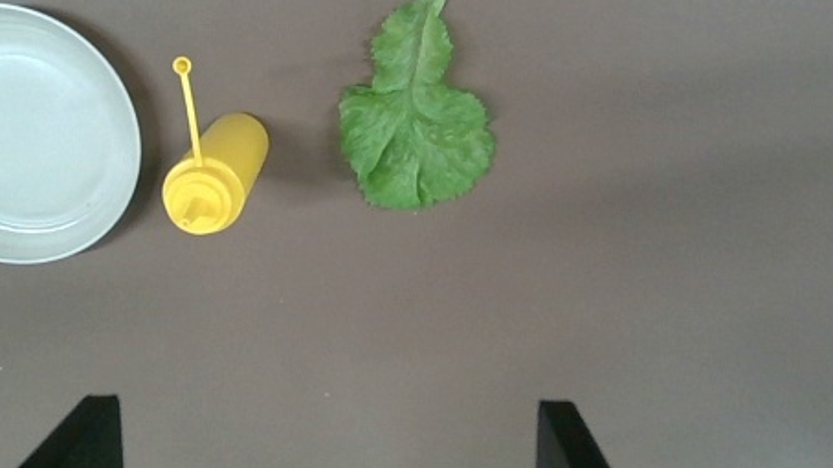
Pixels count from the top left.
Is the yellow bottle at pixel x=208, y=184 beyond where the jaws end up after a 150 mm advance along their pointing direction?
Yes.
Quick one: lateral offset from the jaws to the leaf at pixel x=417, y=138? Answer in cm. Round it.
4 cm right.
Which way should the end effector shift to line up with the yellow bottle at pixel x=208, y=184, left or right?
Left.
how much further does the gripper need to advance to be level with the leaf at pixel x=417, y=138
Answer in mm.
378 mm.
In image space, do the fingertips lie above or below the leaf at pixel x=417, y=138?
Below.
